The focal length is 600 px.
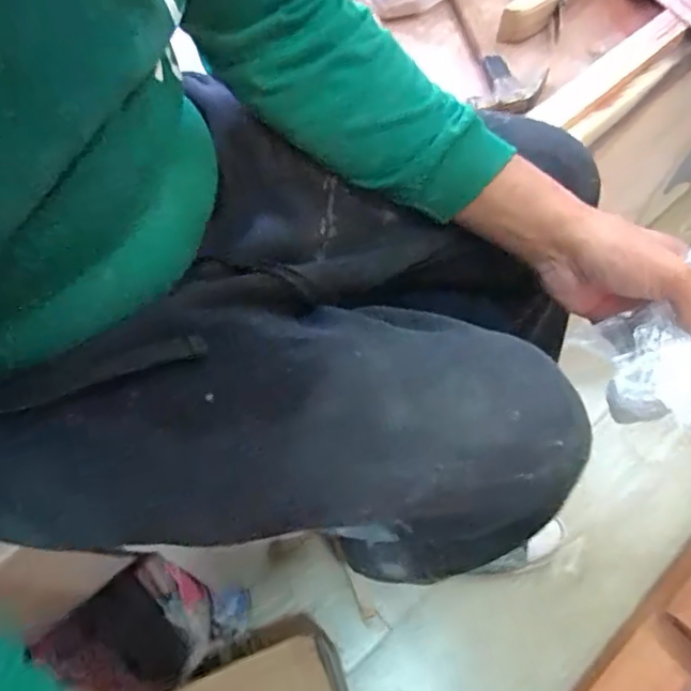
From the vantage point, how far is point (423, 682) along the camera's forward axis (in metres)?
0.745

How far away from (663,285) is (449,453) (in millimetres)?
203

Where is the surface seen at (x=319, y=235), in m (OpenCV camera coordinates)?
(-0.020, -0.085, 0.457)

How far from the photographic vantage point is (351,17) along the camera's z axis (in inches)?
16.01

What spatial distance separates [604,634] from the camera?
2.489ft

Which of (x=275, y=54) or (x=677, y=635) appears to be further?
(x=677, y=635)

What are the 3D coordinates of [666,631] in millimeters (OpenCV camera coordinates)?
(382, 339, 716)

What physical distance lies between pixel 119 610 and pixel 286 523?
0.479 metres

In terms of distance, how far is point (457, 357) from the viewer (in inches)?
14.10

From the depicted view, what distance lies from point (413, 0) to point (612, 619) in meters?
0.829

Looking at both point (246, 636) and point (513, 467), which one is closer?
point (513, 467)

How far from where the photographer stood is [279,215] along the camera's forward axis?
45.1cm

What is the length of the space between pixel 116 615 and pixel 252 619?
0.544ft

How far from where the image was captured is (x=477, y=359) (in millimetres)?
360

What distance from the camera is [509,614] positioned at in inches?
30.45

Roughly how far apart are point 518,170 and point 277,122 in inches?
6.95

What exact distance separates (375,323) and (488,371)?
0.076m

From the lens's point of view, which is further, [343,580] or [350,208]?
[343,580]

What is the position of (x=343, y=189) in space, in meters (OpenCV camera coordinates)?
(-0.001, -0.122, 0.463)

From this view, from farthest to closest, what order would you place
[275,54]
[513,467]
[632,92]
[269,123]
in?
1. [632,92]
2. [269,123]
3. [275,54]
4. [513,467]

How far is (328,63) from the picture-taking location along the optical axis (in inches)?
16.06

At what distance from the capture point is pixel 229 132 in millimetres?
441

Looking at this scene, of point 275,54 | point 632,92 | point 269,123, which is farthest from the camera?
point 632,92
